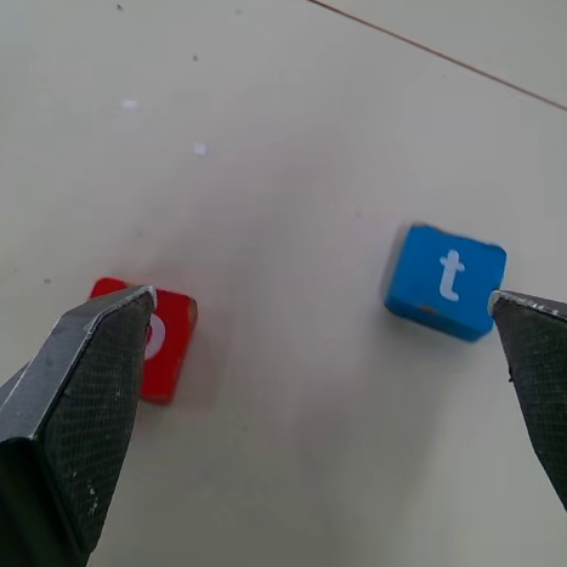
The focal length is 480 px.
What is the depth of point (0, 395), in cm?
6.2
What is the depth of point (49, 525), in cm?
6.2
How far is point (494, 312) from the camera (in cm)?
10.0
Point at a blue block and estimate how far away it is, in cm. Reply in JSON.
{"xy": [446, 276], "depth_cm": 14.9}
